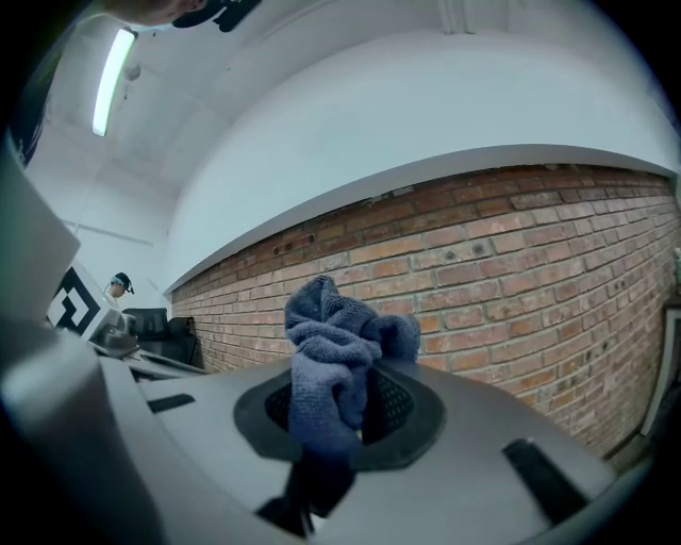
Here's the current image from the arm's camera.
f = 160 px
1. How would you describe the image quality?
Strong fisheye distortion, slightly soft, dark corners
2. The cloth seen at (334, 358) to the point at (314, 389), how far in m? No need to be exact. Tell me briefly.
~0.02 m
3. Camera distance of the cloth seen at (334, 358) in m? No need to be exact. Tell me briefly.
Close to 0.07 m.
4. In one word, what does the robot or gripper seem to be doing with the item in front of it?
Holding
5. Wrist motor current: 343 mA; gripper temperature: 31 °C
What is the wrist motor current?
The wrist motor current is 343 mA.
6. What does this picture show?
A fisheye view of a crumpled dark blue cloth in front of the camera above a grey surface, with a brick wall behind it and someone in a cap in the background.
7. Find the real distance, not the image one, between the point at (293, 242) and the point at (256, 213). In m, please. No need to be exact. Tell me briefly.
Just about 0.19 m.
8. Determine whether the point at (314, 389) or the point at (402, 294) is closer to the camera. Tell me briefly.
The point at (314, 389).
